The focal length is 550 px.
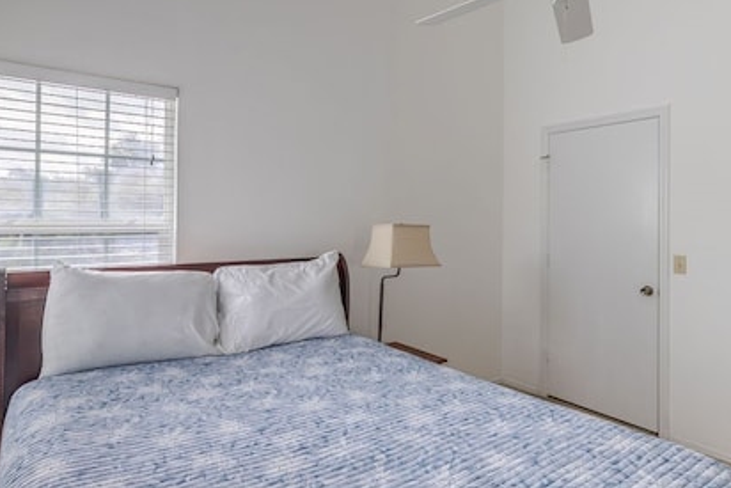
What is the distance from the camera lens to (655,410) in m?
3.31

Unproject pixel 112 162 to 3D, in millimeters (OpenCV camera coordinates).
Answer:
(-1231, -404, 2714)

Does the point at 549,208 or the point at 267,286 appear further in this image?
the point at 549,208

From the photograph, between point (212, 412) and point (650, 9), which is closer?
point (212, 412)

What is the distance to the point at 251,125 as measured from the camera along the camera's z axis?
10.1 ft

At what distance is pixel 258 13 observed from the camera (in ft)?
10.1

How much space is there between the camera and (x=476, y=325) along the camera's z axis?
13.6ft

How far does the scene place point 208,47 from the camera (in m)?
2.93

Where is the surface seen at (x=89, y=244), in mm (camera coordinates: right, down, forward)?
(-1316, -5, 2681)

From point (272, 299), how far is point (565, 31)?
5.79 ft

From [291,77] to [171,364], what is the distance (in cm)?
177

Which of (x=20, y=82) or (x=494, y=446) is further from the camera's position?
(x=20, y=82)

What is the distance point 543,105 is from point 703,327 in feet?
5.94

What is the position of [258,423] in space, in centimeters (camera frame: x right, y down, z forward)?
(-32, 54, 171)

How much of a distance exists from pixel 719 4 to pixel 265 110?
2.62 m

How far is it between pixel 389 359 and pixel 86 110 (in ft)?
6.05

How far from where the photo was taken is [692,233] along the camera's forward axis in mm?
3080

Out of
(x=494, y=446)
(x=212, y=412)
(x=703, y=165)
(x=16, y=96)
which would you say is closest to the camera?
(x=494, y=446)

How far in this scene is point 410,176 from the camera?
12.3 feet

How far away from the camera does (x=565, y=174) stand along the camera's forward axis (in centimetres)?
375

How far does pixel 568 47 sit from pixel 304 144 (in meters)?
1.97

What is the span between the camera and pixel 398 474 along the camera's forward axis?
136 cm

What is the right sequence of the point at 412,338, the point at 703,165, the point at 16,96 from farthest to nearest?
the point at 412,338 → the point at 703,165 → the point at 16,96
